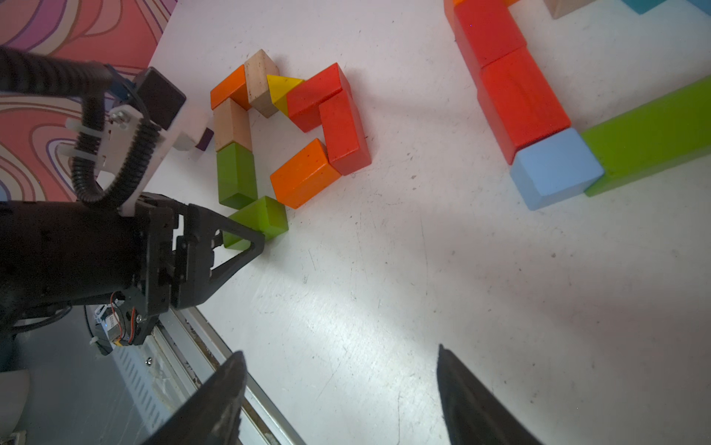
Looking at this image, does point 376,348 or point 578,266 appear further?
point 376,348

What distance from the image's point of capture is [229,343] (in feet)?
0.846

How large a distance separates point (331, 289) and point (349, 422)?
0.094m

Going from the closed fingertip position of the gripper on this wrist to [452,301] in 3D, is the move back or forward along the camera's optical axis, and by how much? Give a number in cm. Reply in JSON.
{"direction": "forward", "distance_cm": 8.3}

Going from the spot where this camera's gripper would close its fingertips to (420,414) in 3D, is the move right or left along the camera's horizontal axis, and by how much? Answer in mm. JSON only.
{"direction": "right", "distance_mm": 52}

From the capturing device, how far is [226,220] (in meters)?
0.199

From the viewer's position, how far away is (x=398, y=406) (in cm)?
17.8

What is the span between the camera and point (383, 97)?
9.47 inches

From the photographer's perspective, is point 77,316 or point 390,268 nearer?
point 390,268

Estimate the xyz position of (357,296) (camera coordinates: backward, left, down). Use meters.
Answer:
(-0.209, -0.010, 0.058)

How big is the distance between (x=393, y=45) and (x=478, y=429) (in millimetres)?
283

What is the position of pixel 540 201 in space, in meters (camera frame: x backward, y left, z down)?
(-0.150, -0.118, -0.012)

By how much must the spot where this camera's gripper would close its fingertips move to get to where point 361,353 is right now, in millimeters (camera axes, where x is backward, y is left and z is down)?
(-102, -12, 47)

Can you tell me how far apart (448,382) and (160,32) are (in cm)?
71.5

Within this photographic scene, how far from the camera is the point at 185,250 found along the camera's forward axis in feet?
0.572

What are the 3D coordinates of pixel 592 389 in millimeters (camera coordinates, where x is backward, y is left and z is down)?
(-139, -139, 87)

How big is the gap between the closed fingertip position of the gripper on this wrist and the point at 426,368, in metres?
0.109

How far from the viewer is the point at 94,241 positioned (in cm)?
15.0

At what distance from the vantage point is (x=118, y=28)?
1.516 ft

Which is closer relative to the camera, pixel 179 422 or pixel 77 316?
pixel 179 422

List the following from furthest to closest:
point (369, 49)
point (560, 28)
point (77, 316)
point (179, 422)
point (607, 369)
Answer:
point (77, 316)
point (369, 49)
point (560, 28)
point (607, 369)
point (179, 422)

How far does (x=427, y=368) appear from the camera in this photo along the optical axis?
0.577 feet

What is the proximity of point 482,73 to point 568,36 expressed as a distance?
75 mm

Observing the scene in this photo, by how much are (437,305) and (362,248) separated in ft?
0.236

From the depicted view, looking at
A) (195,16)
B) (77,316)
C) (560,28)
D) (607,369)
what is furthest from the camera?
(195,16)

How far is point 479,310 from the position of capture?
170 mm

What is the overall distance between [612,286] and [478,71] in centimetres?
15.2
